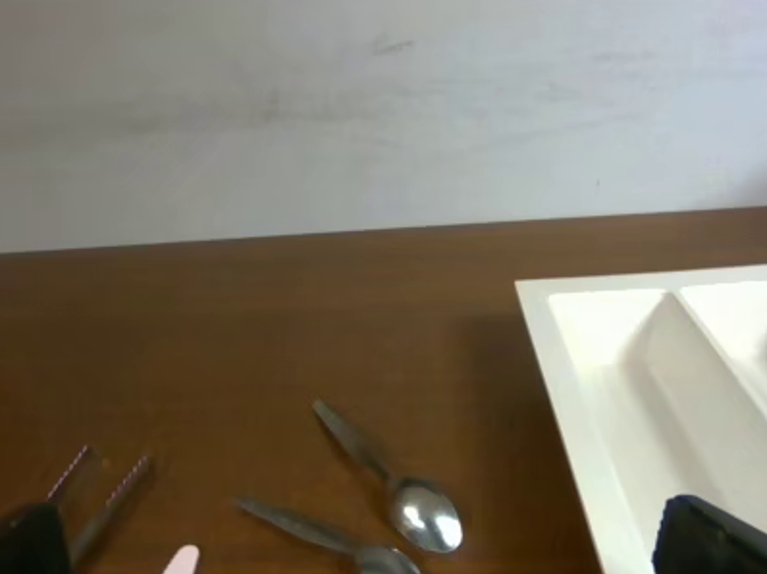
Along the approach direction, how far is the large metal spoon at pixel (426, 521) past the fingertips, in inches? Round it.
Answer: Roughly 6 in.
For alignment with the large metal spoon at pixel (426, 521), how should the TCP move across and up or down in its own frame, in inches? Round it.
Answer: 1 in to the right, then 6 in down.
